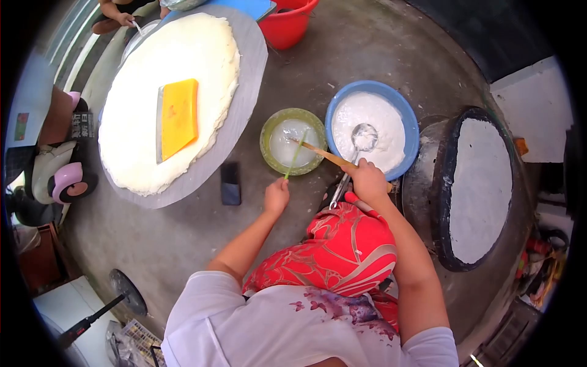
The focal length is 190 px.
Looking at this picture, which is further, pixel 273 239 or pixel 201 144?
pixel 273 239

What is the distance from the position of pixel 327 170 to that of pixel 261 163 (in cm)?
24.9

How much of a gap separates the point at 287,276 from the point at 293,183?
0.38 m

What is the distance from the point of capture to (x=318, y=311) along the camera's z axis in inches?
8.06

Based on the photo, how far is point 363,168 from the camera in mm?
401

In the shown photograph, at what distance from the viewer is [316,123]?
62.5 centimetres

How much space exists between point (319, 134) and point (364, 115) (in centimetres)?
17.8

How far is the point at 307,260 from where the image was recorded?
12.13 inches

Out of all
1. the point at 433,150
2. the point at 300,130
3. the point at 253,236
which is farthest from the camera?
the point at 300,130

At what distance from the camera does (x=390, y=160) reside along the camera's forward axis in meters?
0.62

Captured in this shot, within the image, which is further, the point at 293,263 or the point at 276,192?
the point at 276,192

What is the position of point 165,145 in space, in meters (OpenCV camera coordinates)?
(-0.276, -0.061, 0.337)

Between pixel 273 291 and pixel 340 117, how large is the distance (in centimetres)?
56.3

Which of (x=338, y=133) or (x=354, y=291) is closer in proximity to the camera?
(x=354, y=291)

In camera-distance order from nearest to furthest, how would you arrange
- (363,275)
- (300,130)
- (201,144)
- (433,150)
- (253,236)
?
(363,275) < (201,144) < (253,236) < (433,150) < (300,130)

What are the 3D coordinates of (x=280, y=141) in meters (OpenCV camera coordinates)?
(-0.042, -0.114, 0.666)

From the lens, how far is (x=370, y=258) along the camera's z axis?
23.3cm

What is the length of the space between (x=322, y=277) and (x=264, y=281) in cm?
17.2

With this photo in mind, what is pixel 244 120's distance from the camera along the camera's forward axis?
0.34 metres

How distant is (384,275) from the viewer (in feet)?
0.78

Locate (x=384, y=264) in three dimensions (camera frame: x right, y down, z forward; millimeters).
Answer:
(135, 133, 231)

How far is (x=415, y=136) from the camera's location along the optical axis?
558 mm

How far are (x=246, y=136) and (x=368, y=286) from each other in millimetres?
610
